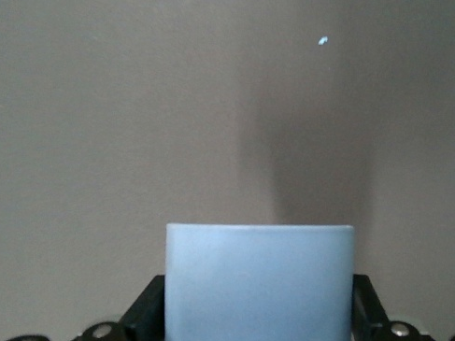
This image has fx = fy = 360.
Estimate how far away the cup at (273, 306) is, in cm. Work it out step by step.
Real size ≈ 6.8 cm
Edge pixels: (165, 305), (350, 307)
Size in pixels = √((350 − 165)² + (307 − 305)²) = 185 px
Distance = focal length × real size ÷ size in pixels = 360 × 6.8 ÷ 185 = 13.2 cm
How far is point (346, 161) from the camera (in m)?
0.27
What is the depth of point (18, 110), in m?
0.26
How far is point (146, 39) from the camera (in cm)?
26.4
